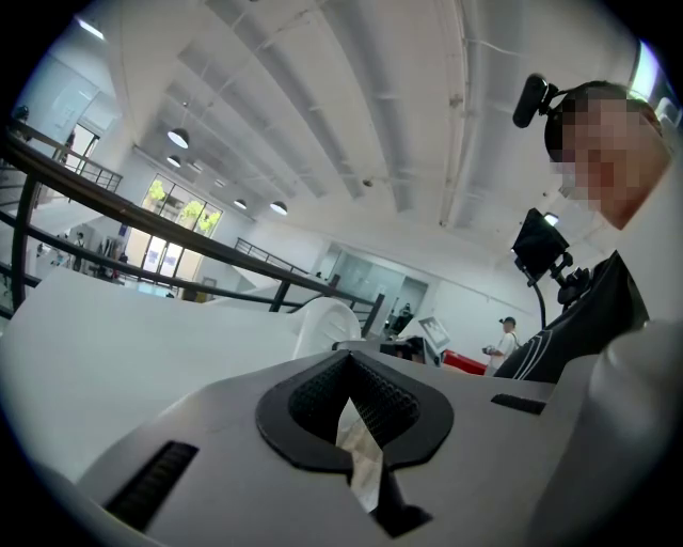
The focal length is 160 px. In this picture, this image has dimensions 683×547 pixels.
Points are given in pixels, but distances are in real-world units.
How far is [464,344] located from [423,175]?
429.6 centimetres

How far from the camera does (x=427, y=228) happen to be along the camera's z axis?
14.925 feet

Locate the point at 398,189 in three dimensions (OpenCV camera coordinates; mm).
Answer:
(1466, -2381, 4103)

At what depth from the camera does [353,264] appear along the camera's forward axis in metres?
7.61

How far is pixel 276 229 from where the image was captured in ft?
23.09

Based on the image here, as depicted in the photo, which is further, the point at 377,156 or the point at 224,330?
the point at 377,156

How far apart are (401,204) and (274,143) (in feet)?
14.35

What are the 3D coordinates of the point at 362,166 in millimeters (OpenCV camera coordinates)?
(448, -3021, 3992)

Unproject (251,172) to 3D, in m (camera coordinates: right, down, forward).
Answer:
(-3.998, -4.309, 5.574)

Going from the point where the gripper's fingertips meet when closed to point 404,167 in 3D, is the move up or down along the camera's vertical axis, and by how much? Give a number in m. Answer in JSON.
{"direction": "up", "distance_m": 2.595}

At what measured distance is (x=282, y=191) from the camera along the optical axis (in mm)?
6208

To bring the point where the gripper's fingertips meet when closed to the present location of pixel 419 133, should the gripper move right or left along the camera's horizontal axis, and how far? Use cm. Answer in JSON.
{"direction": "right", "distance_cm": 136.9}

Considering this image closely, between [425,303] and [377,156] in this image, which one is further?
[425,303]

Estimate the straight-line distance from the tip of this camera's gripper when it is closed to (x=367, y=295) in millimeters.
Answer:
7069

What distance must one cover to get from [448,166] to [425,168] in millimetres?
658

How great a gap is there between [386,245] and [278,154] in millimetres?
4516

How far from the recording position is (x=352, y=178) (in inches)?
184.18

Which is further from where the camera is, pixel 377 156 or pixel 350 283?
pixel 350 283

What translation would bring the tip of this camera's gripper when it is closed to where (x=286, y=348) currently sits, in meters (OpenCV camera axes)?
(-0.300, 0.310, 0.614)

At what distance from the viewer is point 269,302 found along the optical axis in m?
1.20

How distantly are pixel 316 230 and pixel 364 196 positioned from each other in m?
2.23

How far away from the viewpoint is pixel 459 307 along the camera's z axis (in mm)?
3699

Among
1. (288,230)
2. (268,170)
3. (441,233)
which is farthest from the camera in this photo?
(288,230)

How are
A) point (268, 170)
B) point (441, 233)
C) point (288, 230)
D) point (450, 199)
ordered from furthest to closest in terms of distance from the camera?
point (288, 230), point (268, 170), point (441, 233), point (450, 199)

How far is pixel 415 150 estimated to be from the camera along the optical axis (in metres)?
2.70

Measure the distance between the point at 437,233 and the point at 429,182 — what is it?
1.63 m

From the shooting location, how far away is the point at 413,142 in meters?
2.56
